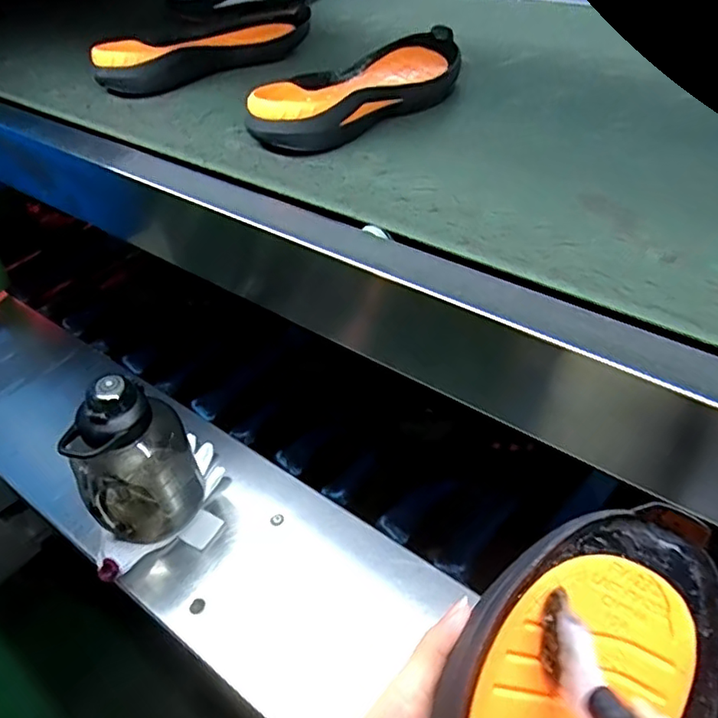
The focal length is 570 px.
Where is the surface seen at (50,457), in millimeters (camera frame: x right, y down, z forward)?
(-438, 140, 814)

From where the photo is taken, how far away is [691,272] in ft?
1.302

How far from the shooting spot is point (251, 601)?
0.700 m

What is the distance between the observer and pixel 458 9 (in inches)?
31.07

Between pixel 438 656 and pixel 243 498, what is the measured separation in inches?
19.94

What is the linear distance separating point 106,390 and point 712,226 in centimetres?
57.3

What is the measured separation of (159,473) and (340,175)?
401 mm

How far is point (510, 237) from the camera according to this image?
0.436 metres

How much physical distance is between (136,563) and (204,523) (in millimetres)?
89

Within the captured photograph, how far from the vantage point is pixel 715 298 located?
1.230 ft

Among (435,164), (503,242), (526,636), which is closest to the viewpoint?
(526,636)

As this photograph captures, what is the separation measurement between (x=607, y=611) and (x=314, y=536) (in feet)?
1.538

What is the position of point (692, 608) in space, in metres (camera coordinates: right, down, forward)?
(0.166, 0.124, 0.286)

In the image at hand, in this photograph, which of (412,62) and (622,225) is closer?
(622,225)

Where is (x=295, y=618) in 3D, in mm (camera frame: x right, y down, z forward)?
(-76, 310, 686)

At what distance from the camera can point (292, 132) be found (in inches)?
20.94

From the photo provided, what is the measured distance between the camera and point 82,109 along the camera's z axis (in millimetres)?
659

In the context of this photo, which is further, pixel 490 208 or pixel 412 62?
pixel 412 62

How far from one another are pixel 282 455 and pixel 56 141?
487 millimetres

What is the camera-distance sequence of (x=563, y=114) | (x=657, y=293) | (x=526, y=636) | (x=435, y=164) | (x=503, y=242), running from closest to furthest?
(x=526, y=636) < (x=657, y=293) < (x=503, y=242) < (x=435, y=164) < (x=563, y=114)

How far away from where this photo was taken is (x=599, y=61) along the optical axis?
67.7 centimetres

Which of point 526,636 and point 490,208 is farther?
point 490,208

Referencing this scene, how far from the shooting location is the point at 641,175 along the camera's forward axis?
49.0cm
